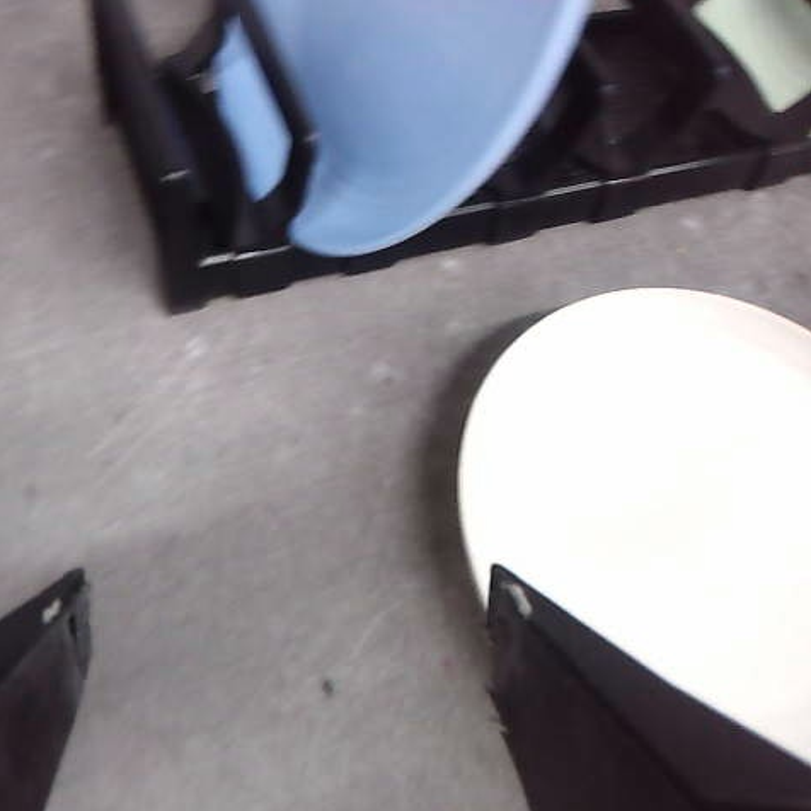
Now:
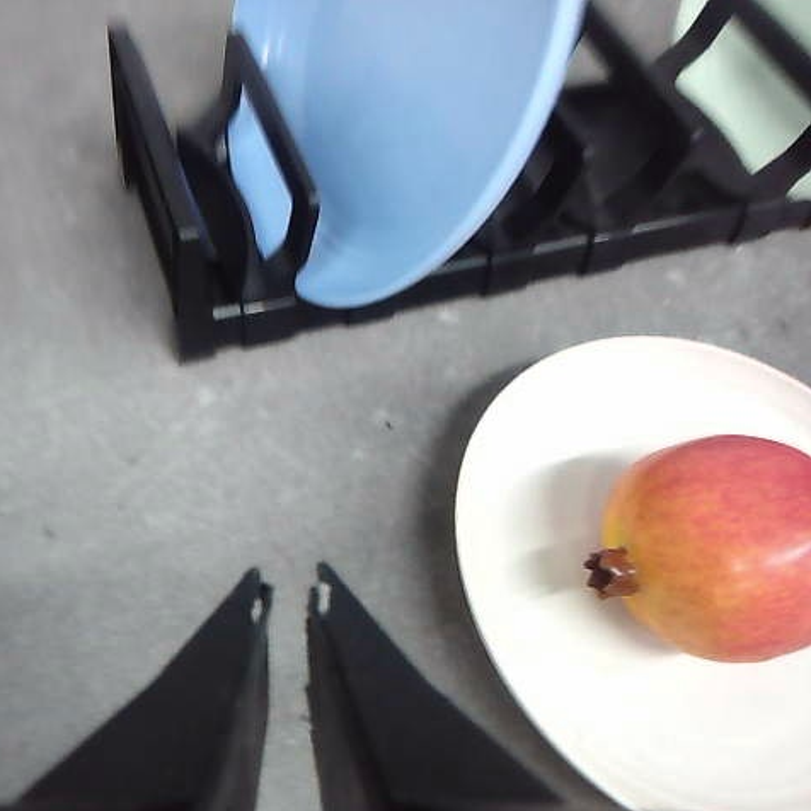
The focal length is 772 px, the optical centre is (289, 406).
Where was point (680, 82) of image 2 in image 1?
[702, 12]
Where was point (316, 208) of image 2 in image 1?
[314, 148]
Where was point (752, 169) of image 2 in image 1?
[774, 110]
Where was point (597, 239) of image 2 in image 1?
[611, 183]
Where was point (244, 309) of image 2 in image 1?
[235, 257]
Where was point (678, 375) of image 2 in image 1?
[692, 329]
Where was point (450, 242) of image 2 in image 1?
[461, 185]
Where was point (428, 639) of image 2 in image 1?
[426, 604]
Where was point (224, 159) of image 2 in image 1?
[213, 94]
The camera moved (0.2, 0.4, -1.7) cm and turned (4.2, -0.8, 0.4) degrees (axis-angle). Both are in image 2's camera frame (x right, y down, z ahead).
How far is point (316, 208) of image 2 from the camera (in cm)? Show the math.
In image 1: (314, 148)
Lens distortion: small
With the camera's turn undone = (314, 148) rotated by (-4.2, 0.8, -0.4) degrees = (323, 209)
Shift in x = 323 - 316 = 7 px, too small to triangulate
Depth ≈ 30.2 cm
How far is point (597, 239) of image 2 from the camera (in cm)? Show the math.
In image 1: (611, 183)
Lens distortion: small
With the camera's turn undone = (611, 183) rotated by (-4.2, 0.8, -0.4) degrees = (616, 240)
Shift in x = 616 - 597 = 19 px
Pixels from centre = 616 - 289 = 327 px
Depth = (focal length × move right - pixels from centre × move ahead) / shift = (772 × 0.2 - 327 × (-1.7)) / 19 = (154.4 - (-555.9)) / 19 = 710.3 / 19 = 37.4 cm
